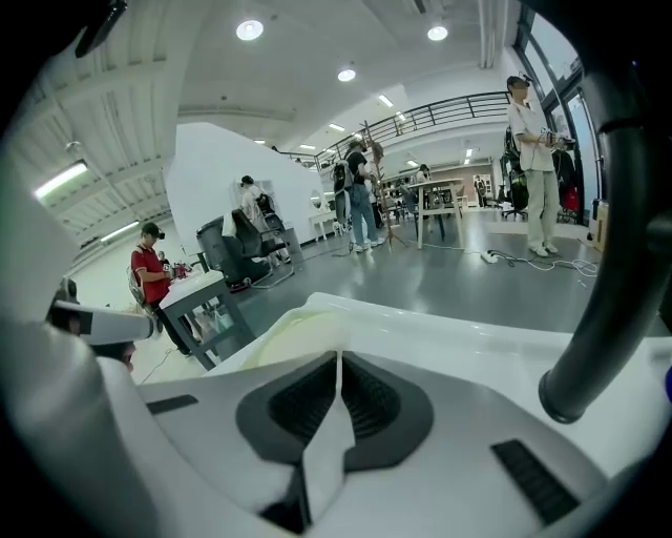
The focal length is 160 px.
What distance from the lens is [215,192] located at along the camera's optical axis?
227.5 centimetres

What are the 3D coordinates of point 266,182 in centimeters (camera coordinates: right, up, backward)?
(-166.8, 209.1, -318.9)

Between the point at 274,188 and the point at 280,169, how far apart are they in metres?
0.635

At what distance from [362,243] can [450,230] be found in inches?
60.47

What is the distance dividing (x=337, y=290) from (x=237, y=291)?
1.564m

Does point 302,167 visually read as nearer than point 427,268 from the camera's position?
No

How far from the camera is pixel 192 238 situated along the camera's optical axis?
6.290ft

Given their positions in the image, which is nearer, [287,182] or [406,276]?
[406,276]

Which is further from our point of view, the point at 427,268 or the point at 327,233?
the point at 327,233

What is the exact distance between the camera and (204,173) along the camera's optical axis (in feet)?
6.700

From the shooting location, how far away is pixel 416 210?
1899 mm

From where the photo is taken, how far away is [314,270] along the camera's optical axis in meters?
2.037

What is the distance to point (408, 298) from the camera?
1011mm

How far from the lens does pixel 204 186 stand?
81.46 inches

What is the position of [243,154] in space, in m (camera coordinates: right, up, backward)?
(-2.075, 2.567, -2.677)

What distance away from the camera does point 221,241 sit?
69.87 inches

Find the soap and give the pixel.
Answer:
(294,332)

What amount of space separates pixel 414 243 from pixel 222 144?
407.7 cm
